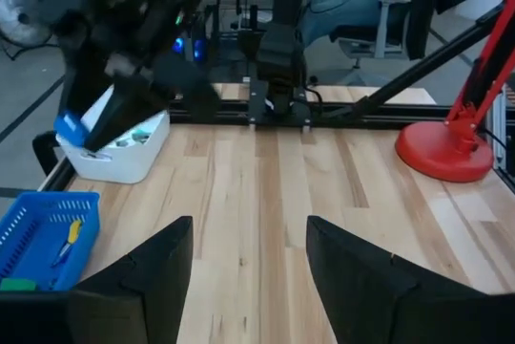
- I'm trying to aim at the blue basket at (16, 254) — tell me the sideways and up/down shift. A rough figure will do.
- left: 28 cm, down: 18 cm
